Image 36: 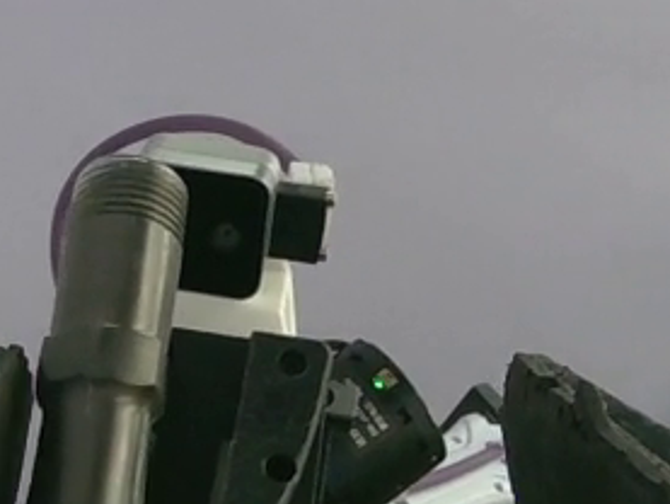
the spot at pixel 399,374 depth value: 34.4 cm.
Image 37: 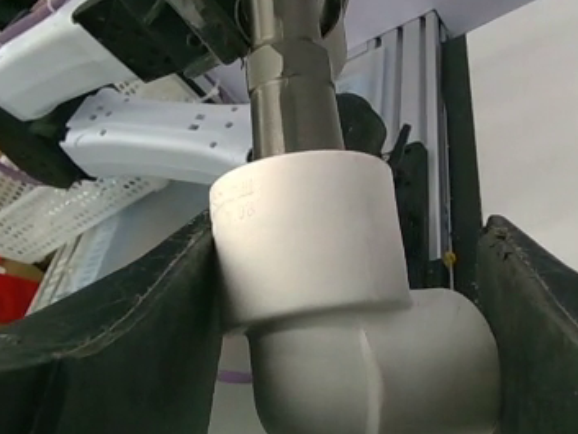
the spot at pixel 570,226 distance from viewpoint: 42.1 cm.
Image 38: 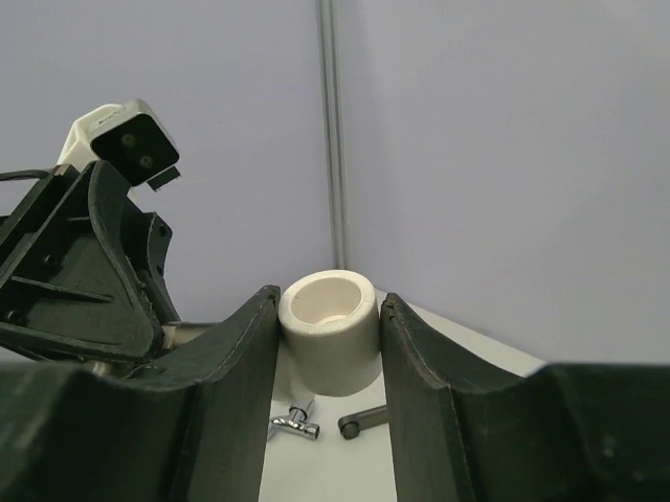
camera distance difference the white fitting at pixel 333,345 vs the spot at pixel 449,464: 6.4 cm.
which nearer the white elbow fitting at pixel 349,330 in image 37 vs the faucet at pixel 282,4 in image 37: The white elbow fitting.
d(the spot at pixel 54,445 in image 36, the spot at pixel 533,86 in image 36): 72.5 cm.
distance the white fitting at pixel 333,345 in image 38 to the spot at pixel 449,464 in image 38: 6.7 cm.
